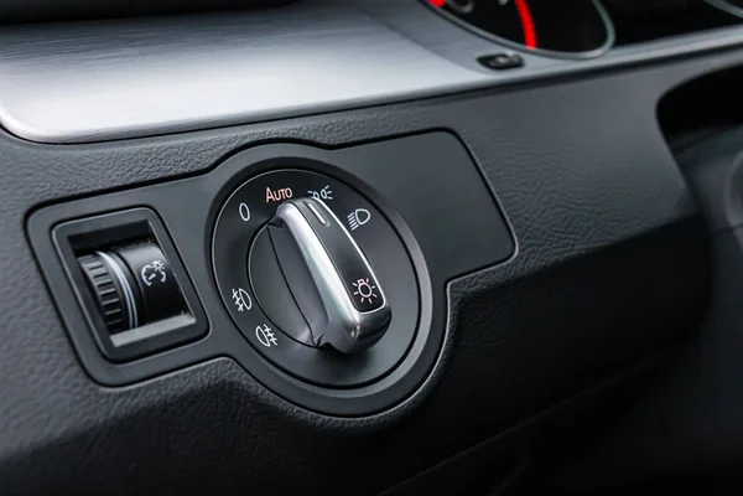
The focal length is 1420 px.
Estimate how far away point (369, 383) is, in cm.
39.9
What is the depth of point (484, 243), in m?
0.445
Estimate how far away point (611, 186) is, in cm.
49.4
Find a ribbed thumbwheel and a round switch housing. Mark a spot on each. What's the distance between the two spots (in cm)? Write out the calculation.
Ribbed thumbwheel: pixel (107, 293), depth ≈ 36.3 cm
Round switch housing: pixel (280, 292), depth ≈ 39.9 cm
Difference across the image ≈ 4.2 cm
Depth difference = 39.9 − 36.3 = 3.6 cm
Straight-line distance = √(difference across the image² + depth difference²) = √(4.2² + 3.6²) = 5.5 cm
